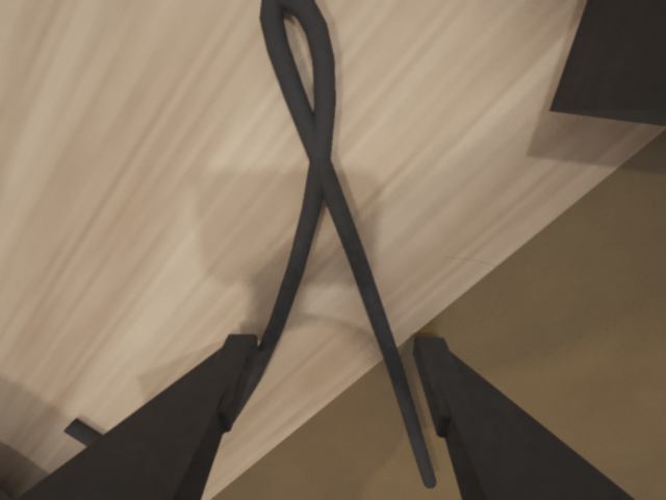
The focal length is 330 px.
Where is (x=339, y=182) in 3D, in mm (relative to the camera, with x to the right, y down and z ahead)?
(2, -18, 86)

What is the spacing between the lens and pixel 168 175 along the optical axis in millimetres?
87

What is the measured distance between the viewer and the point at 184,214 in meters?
0.091

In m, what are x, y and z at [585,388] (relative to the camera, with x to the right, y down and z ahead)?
(0.085, 0.047, 0.110)

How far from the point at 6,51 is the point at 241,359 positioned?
94 mm

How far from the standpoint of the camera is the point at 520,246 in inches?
3.59

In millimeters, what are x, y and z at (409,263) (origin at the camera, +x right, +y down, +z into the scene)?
(22, 4, 94)

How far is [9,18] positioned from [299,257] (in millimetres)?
86

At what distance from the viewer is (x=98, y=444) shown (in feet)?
0.212

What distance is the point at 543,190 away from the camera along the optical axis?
0.085 m

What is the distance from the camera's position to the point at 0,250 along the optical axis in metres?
0.098

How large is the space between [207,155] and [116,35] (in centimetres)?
3.2

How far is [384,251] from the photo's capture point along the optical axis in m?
0.093

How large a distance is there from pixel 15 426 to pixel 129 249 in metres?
0.099

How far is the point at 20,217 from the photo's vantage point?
9.3cm

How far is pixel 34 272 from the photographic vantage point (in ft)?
0.328
